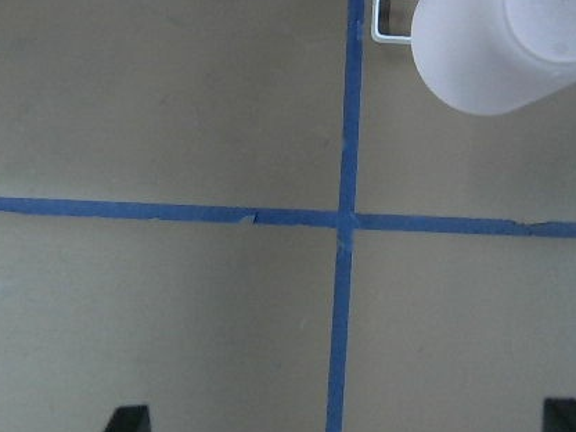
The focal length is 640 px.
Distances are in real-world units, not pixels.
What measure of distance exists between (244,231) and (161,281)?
0.193ft

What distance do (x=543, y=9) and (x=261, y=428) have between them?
0.292 metres

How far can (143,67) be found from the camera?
0.380 m

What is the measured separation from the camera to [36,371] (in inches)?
15.66

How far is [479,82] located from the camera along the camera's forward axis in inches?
10.34

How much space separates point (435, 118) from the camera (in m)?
0.386

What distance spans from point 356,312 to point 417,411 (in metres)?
0.074

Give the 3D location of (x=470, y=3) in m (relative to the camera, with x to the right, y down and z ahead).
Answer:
(0.069, -0.081, 0.241)

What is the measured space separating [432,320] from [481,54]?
20.1 centimetres

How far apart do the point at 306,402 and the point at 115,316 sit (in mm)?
128

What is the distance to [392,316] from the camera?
0.399 m

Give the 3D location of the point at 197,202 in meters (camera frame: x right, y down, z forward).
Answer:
(-0.055, -0.008, 0.389)

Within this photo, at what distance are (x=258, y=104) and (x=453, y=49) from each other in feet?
0.486

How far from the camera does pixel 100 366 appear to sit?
398 millimetres

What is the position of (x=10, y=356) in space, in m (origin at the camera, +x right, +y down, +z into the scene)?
(-0.168, 0.085, 0.396)

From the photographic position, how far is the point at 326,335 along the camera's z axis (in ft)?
1.310

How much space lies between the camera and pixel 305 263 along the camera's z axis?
1.293ft

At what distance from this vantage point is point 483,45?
239mm
